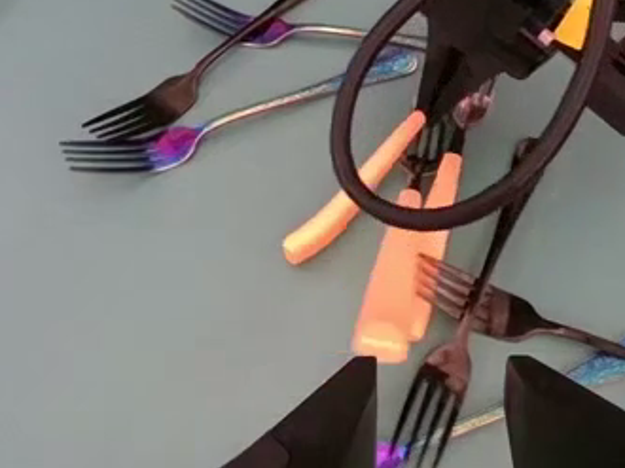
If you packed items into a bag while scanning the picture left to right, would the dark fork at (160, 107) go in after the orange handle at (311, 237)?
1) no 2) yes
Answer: 1
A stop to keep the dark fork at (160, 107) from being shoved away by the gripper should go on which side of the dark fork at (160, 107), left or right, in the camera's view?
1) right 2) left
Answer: 2
